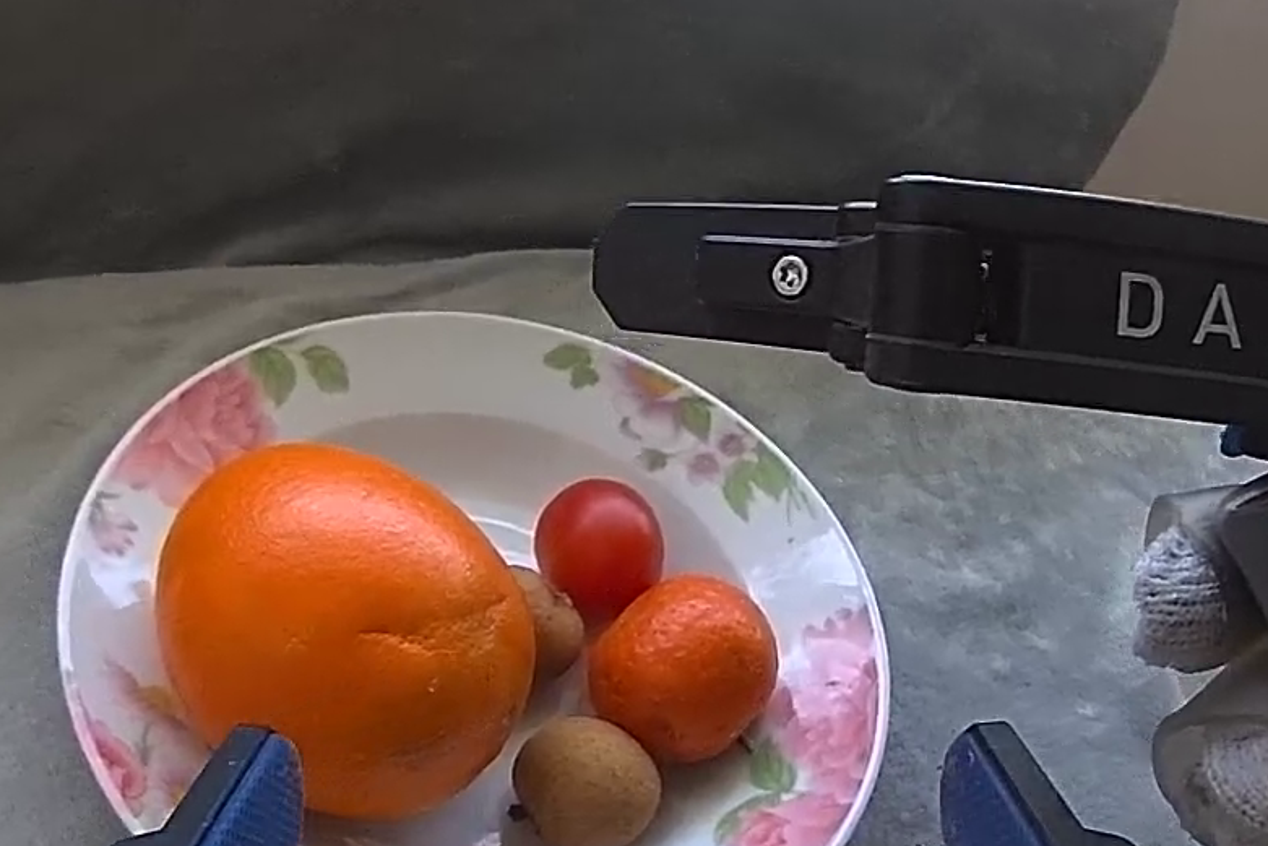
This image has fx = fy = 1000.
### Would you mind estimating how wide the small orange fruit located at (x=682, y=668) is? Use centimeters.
about 3.7 centimeters

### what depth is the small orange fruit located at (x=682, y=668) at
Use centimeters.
about 19.2 centimeters

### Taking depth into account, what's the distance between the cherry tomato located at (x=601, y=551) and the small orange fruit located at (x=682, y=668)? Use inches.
about 1.6 inches

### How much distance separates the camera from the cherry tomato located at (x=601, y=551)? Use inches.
about 8.8 inches

